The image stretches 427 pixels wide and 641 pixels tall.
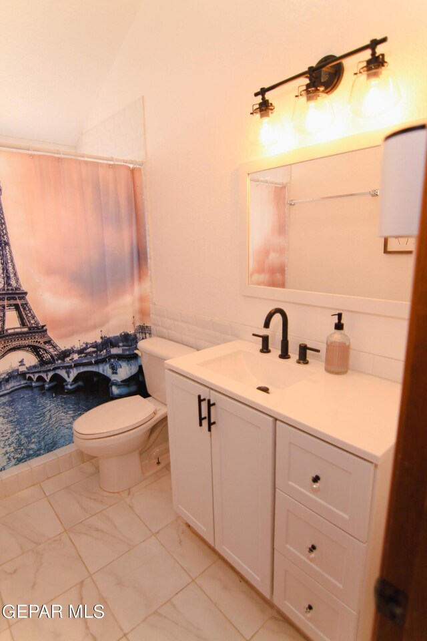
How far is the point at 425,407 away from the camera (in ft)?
1.37

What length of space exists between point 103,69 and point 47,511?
2.76 metres

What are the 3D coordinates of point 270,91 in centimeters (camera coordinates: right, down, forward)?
(23, -94, 144)

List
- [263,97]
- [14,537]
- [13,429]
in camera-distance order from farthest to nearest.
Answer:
[13,429] → [14,537] → [263,97]

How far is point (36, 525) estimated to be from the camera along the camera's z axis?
1.81 m

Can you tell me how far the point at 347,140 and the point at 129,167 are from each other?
4.83 feet

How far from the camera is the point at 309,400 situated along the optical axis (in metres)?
1.14

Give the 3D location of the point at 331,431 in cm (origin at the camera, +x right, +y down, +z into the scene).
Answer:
(32, 30, 95)

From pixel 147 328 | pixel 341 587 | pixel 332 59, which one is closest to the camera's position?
pixel 341 587

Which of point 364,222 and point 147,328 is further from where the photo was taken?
point 147,328

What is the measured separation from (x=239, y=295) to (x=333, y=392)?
77 cm

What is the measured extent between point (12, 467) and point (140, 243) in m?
1.59

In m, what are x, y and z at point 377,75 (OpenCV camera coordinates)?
(0.50, -0.75, 1.07)

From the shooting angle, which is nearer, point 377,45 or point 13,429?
point 377,45

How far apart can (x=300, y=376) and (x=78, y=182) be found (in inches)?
65.2

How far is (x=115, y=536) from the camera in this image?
5.66ft

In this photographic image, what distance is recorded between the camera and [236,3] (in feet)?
5.01

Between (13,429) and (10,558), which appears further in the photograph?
(13,429)

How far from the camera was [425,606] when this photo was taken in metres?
0.46

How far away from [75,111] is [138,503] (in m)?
2.78

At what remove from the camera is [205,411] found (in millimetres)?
1392

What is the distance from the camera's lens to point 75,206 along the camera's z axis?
2.05 metres

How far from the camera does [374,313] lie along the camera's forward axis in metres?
1.26
